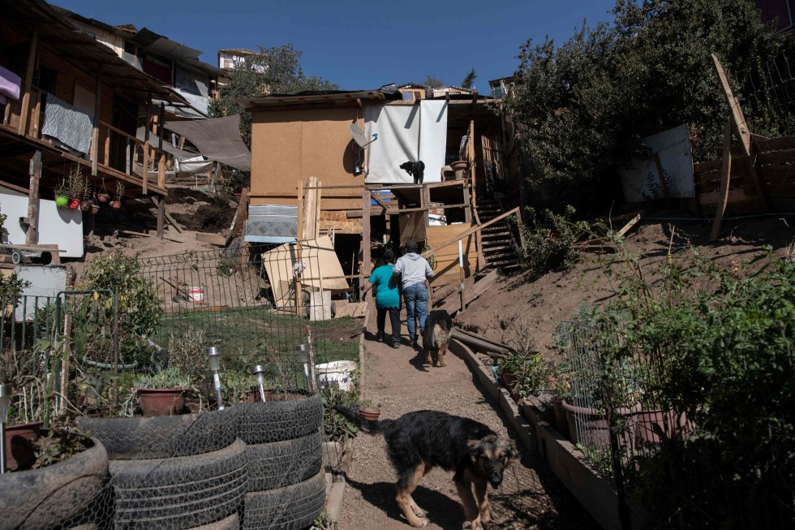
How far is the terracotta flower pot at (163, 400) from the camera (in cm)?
393.6
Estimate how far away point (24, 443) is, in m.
3.092
